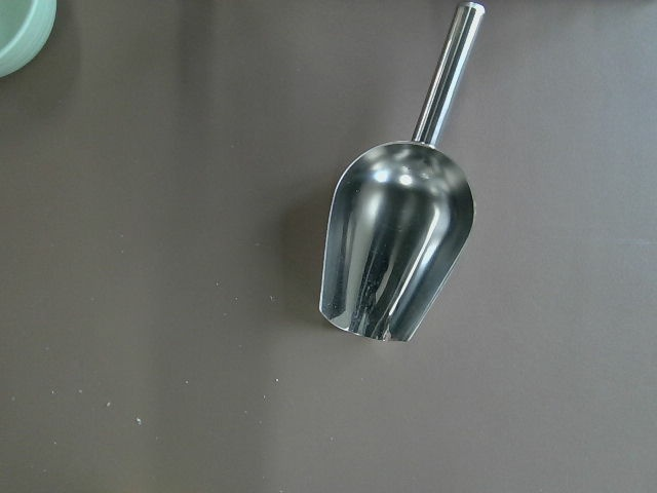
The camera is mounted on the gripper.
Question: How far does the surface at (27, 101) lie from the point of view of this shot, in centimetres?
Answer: Looks like 36.8 centimetres.

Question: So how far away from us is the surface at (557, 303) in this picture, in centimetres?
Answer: Around 35.7 centimetres.

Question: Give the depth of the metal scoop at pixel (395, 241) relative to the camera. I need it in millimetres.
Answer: Looks like 339 millimetres.

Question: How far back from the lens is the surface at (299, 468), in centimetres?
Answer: 36.5 centimetres from the camera.

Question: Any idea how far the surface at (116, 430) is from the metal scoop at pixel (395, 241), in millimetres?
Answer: Just about 260 millimetres.

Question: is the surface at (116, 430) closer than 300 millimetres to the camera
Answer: No

